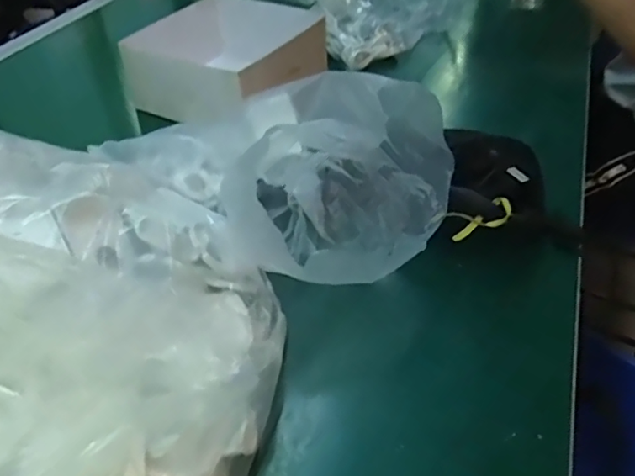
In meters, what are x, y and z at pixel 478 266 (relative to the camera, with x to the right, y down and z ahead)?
(0.158, 0.028, 0.541)

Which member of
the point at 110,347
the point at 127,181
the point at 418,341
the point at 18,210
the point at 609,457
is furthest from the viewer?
the point at 609,457

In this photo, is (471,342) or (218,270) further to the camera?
(471,342)

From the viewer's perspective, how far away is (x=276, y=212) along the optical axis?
1.798 feet

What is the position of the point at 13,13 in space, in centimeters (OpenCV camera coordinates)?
(-97.1, -71.9, 172.2)

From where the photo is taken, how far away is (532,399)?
1.955 feet

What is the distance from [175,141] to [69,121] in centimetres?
157.4

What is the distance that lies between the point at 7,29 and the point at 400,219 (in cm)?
178.7

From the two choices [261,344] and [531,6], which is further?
[531,6]

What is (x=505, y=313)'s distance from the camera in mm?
568

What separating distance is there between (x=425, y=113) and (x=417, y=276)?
0.170 meters

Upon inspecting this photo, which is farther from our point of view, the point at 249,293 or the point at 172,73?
the point at 172,73

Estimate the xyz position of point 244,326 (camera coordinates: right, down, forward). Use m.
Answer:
(-0.057, 0.069, 0.422)

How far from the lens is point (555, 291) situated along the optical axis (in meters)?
0.548

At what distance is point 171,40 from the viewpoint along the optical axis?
0.882 metres

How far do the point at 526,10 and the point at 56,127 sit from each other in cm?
160.7

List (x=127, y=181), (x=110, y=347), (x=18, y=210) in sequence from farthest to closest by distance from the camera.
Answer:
1. (x=127, y=181)
2. (x=18, y=210)
3. (x=110, y=347)

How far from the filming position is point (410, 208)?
0.489 metres

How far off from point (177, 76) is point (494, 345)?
0.494 metres

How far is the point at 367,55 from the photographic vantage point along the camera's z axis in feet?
2.825

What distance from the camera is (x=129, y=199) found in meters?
0.470

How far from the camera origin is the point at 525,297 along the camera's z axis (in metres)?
0.554

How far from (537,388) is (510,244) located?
0.181 m
